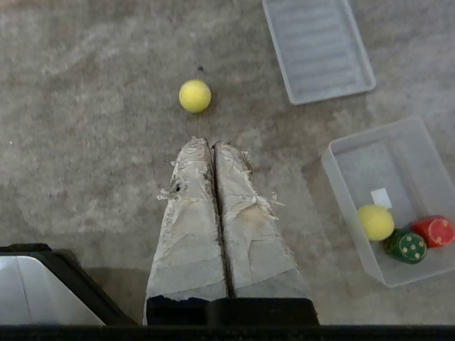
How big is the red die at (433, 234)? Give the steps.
Actual span: about 5.3 cm
Edge pixels: (428, 217), (438, 246)
Span in the image = sqrt((438 - 428)^2 + (246 - 217)^2) = 31 px
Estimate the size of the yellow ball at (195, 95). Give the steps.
Actual span: about 6.7 cm
Edge pixels: (195, 79), (195, 112)
Span in the image = 112 - 79 = 33 px
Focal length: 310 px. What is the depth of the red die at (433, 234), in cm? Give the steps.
Distance = focal length * actual span / span in the image = 310 * 5.3 / 31 = 53.0 cm
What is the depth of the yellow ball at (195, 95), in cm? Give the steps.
Distance = focal length * actual span / span in the image = 310 * 6.7 / 33 = 62.9 cm
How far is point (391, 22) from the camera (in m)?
0.683
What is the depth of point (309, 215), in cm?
61.6
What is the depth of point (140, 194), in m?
0.652
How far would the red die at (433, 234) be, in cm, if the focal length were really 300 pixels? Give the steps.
Distance = focal length * actual span / span in the image = 300 * 5.3 / 31 = 51.3 cm
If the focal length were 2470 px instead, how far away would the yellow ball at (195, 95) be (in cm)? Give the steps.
Distance = focal length * actual span / span in the image = 2470 * 6.7 / 33 = 501.5 cm
